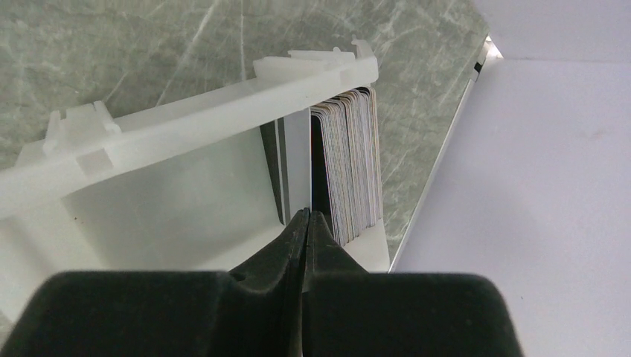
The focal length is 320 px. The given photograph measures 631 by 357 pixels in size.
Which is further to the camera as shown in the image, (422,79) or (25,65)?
(422,79)

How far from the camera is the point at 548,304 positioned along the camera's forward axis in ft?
0.908

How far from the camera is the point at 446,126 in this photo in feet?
1.025

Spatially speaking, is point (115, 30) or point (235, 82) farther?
point (235, 82)

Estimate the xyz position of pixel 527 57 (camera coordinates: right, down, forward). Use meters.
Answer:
(0.211, -0.122, 0.327)

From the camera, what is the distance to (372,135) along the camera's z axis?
0.180 metres

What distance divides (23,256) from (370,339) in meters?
0.182

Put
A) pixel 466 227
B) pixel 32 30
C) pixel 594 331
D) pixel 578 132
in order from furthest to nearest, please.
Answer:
pixel 466 227
pixel 578 132
pixel 594 331
pixel 32 30

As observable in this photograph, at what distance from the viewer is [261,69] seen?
0.576 feet

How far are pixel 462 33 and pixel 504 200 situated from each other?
0.544 feet

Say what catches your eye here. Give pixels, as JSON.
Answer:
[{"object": "white tub", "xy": [186, 126]}]

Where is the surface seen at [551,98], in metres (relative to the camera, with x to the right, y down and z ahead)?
(0.222, -0.076, 0.308)

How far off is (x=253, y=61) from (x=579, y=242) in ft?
0.975

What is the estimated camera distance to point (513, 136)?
32.6 centimetres

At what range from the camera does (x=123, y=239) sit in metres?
0.170

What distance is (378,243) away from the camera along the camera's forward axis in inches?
7.97

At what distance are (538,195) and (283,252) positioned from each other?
297mm

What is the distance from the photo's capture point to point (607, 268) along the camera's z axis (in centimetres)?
25.4
